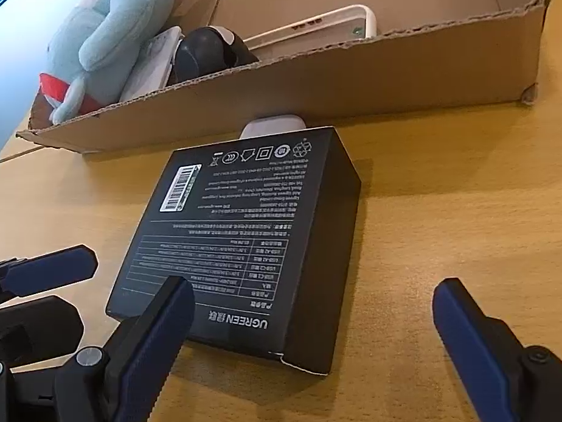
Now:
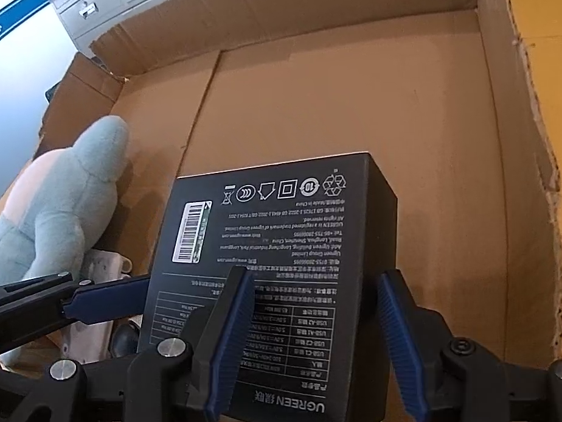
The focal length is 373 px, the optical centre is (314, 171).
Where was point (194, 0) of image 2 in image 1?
out of view
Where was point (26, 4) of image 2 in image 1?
out of view
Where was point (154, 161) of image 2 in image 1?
out of view
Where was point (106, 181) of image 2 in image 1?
out of view
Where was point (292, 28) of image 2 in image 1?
out of view
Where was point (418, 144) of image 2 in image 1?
out of view
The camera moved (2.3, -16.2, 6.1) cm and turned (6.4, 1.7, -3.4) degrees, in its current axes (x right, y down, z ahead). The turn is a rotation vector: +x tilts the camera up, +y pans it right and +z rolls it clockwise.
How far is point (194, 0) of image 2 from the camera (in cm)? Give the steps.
Same point in image 1: out of view, so can't triangulate
Estimated depth ≈ 31.4 cm
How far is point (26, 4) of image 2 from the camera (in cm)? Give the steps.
Same point in image 1: out of view, so can't triangulate
Estimated depth ≈ 100.6 cm
